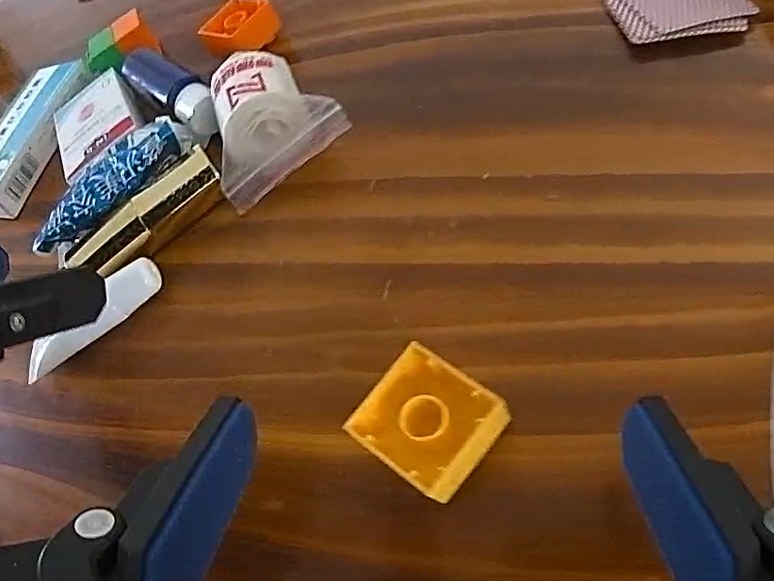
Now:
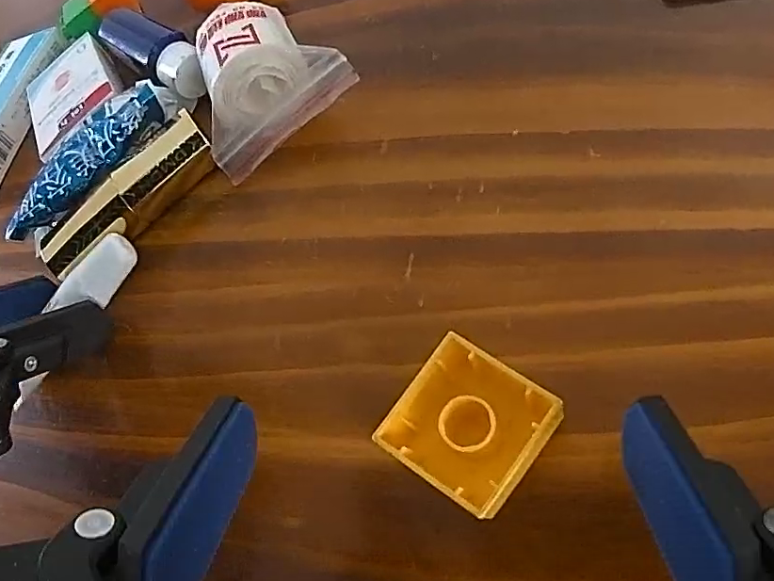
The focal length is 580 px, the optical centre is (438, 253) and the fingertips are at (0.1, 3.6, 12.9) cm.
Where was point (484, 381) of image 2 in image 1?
[441, 383]
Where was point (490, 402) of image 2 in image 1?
[444, 401]
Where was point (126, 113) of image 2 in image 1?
[147, 145]
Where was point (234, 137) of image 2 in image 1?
[241, 172]
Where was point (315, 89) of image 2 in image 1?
[313, 134]
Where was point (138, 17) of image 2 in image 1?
[159, 57]
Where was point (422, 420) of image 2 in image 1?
[386, 415]
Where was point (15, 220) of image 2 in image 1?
[42, 235]
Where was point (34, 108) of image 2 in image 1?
[60, 135]
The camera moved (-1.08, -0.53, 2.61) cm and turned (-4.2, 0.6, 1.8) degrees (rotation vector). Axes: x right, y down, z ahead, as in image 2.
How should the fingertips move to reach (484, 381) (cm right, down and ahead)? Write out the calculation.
Same point in image 1: (441, 383)
Lens distortion: small
Corrected for the turn = (441, 383) rotated by (4.2, -0.6, -1.8) degrees = (438, 339)
Shift in x = 438 - 484 = -46 px
Pixels from centre = 438 - 438 = 0 px
Depth = (focal length * move right - pixels from centre * move ahead) / shift = (580 * (-1.08) - 0 * 2.61) / (-46) = (-626.4 - 0) / (-46) = -626.4 / (-46) = 13.6 cm
Right of the camera = (x - centre x) * depth / focal length = (484 - 438) * 13.6 / 580 = 1.1 cm
Down from the camera = (y - centre y) * depth / focal length = (381 - 253) * 13.6 / 580 = 3.0 cm
Offset = (right, down, depth) - fingertips = (1.1, 3.0, 13.6) - (0.1, 3.6, 12.9) = (1.0, -0.6, 0.7) cm
Would the fingertips close on that exact spot? maybe
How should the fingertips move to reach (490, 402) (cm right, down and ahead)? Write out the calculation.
Same point in image 1: (444, 401)
Lens distortion: small
Corrected for the turn = (444, 401) rotated by (4.2, -0.6, -1.8) degrees = (442, 356)
Shift in x = 442 - 490 = -48 px
Pixels from centre = 442 - 438 = 4 px
Depth = (focal length * move right - pixels from centre * move ahead) / shift = (580 * (-1.08) - 4 * 2.61) / (-48) = (-626.4 - 10.44) / (-48) = -636.84 / (-48) = 13.3 cm
Right of the camera = (x - centre x) * depth / focal length = (490 - 438) * 13.3 / 580 = 1.2 cm
Down from the camera = (y - centre y) * depth / focal length = (402 - 253) * 13.3 / 580 = 3.4 cm
Offset = (right, down, depth) - fingertips = (1.2, 3.4, 13.3) - (0.1, 3.6, 12.9) = (1.1, -0.2, 0.4) cm
Would the fingertips close on that exact spot? yes
